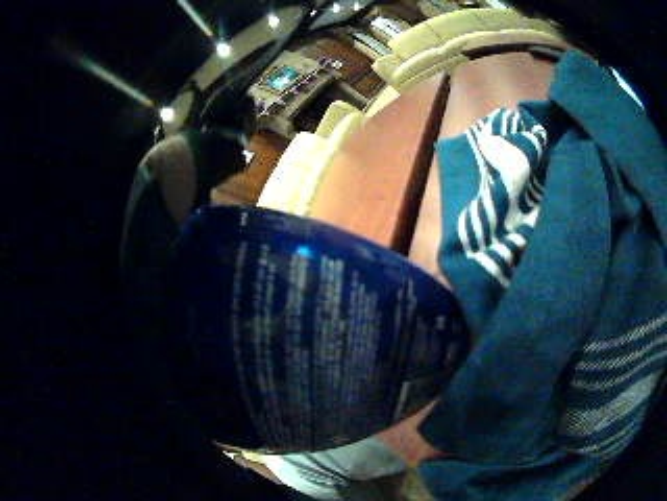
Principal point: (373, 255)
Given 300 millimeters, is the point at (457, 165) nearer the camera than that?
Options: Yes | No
Yes
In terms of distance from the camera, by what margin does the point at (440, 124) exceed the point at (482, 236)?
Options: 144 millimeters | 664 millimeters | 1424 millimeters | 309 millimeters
144 millimeters
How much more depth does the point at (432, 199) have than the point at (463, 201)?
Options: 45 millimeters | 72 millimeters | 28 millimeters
45 millimeters
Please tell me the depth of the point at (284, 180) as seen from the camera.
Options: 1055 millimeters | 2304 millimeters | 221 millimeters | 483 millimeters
1055 millimeters
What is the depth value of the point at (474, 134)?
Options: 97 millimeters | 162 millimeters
97 millimeters
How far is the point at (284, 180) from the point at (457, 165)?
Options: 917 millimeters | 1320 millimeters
1320 millimeters
